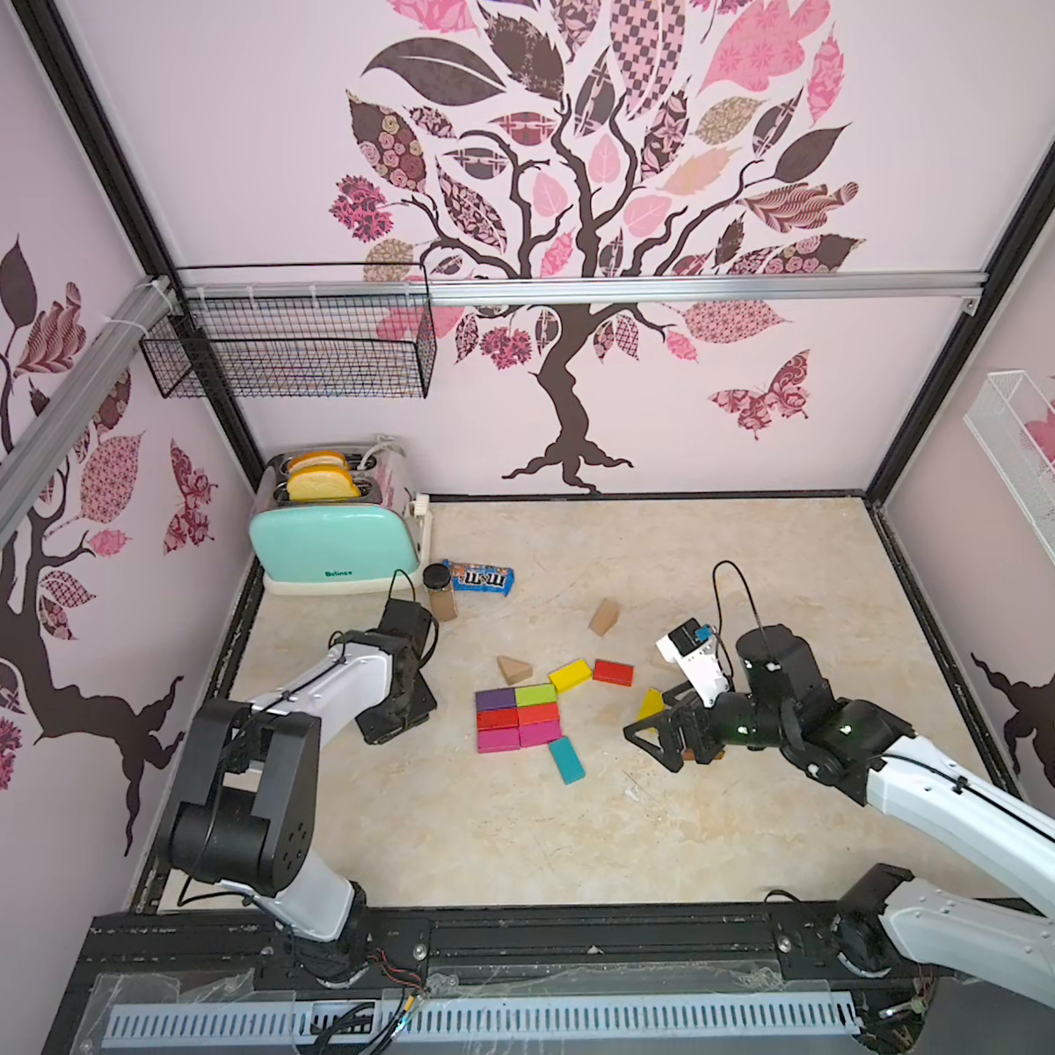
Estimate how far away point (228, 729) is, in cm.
47.9
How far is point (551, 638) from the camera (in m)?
1.036
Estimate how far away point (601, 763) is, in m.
0.902
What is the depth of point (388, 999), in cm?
72.4
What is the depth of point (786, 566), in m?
1.129
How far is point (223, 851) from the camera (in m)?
0.453
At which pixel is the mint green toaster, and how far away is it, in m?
(334, 515), 0.970 m
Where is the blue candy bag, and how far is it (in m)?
(471, 577), 1.100 m
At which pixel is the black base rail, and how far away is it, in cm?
(856, 949), 66.9 cm
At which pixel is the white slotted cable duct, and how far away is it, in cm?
(830, 1008), 71.6 cm
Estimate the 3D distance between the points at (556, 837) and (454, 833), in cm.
13.5
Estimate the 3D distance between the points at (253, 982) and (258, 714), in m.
0.453
